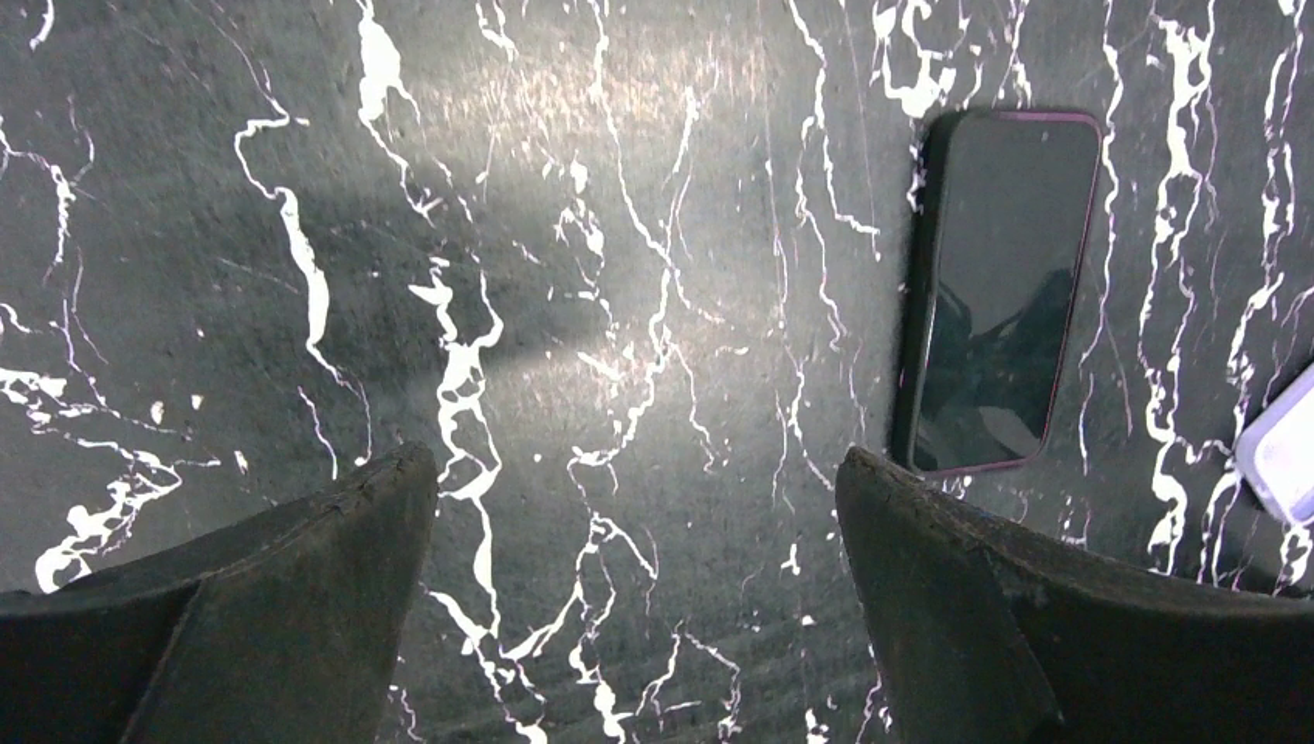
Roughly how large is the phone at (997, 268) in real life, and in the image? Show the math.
True size ≈ 14.7 cm
Edges: (972, 470), (1017, 111)
Apparent size = √((1017 - 972)² + (470 - 111)²) = 362 px
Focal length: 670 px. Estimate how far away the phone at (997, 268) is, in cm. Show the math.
Depth = focal length × true size / apparent size = 670 × 14.7 / 362 = 27.2 cm
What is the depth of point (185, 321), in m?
0.205
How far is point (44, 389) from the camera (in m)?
0.200
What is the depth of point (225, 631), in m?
0.074
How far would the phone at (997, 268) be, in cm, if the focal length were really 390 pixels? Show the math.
Depth = focal length × true size / apparent size = 390 × 14.7 / 362 = 15.8 cm
